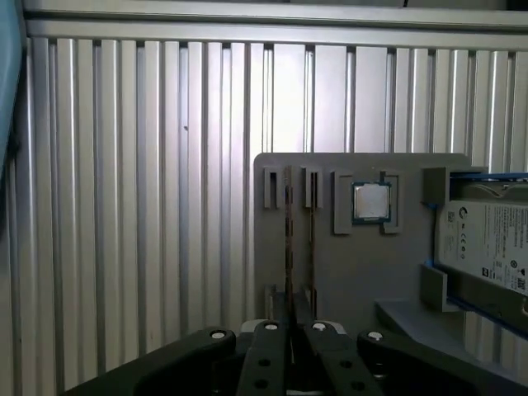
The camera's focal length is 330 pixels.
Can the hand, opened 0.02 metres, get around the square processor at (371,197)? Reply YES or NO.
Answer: NO
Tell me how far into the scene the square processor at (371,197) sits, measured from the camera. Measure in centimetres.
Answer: Estimated at 29.4 centimetres.
